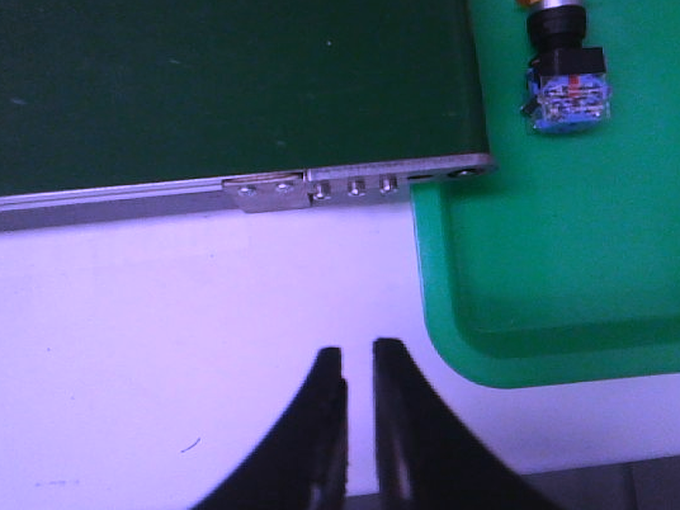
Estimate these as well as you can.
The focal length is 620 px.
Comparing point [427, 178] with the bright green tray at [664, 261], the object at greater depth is the bright green tray at [664, 261].
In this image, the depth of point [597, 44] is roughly thirty-one centimetres.
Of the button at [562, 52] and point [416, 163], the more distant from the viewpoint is the button at [562, 52].
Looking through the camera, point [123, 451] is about thirty centimetres away.
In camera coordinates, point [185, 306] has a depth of thirty centimetres.
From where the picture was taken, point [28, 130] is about twenty-four centimetres away.
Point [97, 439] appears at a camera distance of thirty centimetres.
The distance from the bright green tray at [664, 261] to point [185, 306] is twenty-four centimetres.
